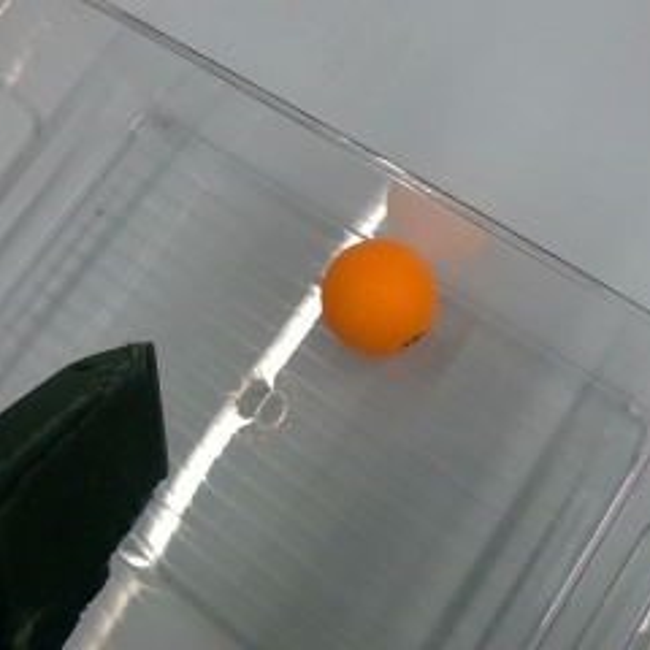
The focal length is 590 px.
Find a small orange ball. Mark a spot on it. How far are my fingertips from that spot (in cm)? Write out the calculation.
Where the fingertips would meet: pixel (448, 364), depth ≈ 11.4 cm
Small orange ball: pixel (380, 293), depth ≈ 19.0 cm
Ahead = object depth - fingertip depth = 19.0 - 11.4 = 7.6 cm
Right of the fingertips ≈ -1.5 cm
Down from the fingertips ≈ -1.8 cm
Straight-line distance = √(ahead² + right² + down²) = √(7.6² + (-1.5)² + (-1.8)²) = 8.0 cm
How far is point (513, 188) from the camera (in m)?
0.239
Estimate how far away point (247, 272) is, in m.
0.244
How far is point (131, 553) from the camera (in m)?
0.226
